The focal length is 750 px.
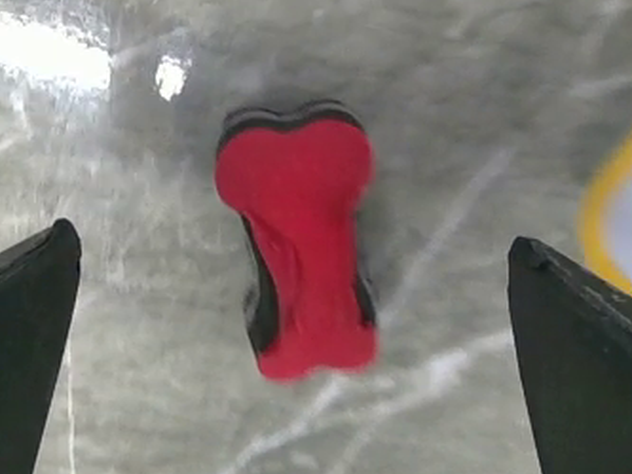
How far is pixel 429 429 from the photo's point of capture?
24.5cm

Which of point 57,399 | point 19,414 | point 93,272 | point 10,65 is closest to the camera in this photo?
point 19,414

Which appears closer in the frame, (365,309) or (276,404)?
(365,309)

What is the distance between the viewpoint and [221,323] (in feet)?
0.721

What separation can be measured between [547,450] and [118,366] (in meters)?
0.138

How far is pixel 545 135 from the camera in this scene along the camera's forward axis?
7.67 inches

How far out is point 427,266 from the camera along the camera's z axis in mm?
214

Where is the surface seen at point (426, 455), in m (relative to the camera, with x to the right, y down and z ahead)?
(0.036, 0.071, 0.251)

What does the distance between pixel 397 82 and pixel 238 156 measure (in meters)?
0.045

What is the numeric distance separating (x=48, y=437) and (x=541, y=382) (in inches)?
6.55

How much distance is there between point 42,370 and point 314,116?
0.263 ft

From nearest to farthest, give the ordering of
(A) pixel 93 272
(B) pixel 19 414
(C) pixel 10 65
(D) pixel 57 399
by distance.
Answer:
(B) pixel 19 414
(C) pixel 10 65
(A) pixel 93 272
(D) pixel 57 399

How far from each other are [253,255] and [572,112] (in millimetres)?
92

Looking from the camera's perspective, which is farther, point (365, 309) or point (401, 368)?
point (401, 368)

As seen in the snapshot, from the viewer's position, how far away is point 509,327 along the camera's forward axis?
22.6 cm

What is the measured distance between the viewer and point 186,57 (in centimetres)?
17.9

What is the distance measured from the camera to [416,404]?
0.240 metres

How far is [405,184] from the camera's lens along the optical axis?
20.0 centimetres

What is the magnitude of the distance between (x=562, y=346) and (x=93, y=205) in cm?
12.8

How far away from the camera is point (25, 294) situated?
0.420 ft

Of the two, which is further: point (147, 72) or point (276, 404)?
point (276, 404)

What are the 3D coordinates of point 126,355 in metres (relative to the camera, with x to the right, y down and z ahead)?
(-0.056, 0.035, 0.224)

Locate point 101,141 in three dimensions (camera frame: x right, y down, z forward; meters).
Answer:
(-0.055, -0.025, 0.189)
